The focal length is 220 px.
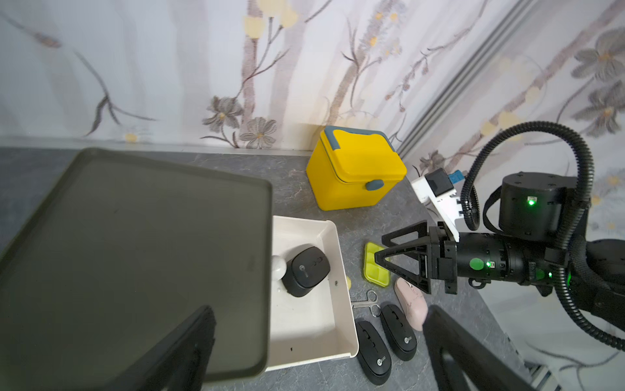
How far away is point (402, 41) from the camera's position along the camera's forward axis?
0.576 metres

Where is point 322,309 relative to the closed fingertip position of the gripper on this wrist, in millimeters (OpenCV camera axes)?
(8, 131, 269)

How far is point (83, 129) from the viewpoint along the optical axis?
444 millimetres

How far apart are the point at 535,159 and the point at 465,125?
0.704ft

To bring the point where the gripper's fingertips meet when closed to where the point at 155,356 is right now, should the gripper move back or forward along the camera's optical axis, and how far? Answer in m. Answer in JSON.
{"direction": "back", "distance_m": 0.029}

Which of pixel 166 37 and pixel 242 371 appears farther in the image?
pixel 166 37

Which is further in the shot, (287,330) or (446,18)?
(446,18)

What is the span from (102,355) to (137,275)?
0.173 feet

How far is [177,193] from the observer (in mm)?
240

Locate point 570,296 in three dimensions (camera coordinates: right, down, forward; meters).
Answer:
(0.256, 0.098, 0.219)

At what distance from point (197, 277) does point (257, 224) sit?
3.09 inches

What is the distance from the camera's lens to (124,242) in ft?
0.644

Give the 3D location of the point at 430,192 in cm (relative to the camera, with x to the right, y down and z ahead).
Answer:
(14.9, -0.2, 28.7)

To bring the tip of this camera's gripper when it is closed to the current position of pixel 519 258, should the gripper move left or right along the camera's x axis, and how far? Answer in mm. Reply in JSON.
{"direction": "right", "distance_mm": 234}

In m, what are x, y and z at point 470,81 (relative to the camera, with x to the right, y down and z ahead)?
(0.502, -0.344, 0.714)

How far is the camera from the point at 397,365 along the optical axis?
0.444m

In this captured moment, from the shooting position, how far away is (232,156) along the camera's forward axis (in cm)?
56.9

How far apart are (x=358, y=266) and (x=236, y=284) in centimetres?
37.8

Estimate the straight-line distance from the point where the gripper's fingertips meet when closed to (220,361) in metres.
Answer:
0.141

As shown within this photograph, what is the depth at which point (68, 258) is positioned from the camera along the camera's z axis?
0.176 meters

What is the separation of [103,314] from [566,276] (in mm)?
424

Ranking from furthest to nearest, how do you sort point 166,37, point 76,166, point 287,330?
1. point 166,37
2. point 287,330
3. point 76,166

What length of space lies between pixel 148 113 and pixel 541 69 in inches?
38.46

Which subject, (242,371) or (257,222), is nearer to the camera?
(242,371)

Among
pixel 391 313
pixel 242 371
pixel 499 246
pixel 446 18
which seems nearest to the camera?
pixel 242 371

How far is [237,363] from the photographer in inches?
7.22

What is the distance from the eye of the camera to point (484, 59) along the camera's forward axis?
67.1cm
